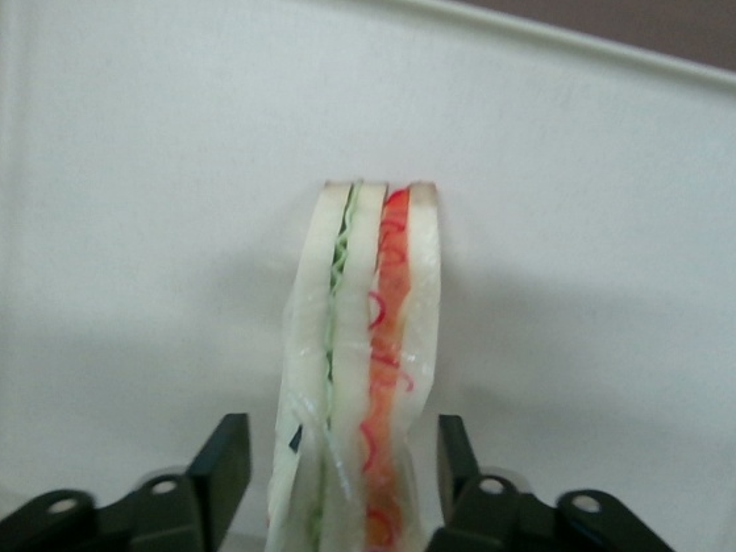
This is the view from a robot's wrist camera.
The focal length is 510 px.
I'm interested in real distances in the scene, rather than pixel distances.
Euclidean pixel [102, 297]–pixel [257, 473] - 105 millimetres
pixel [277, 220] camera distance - 213 millimetres
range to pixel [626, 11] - 193 millimetres
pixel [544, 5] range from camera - 194 millimetres
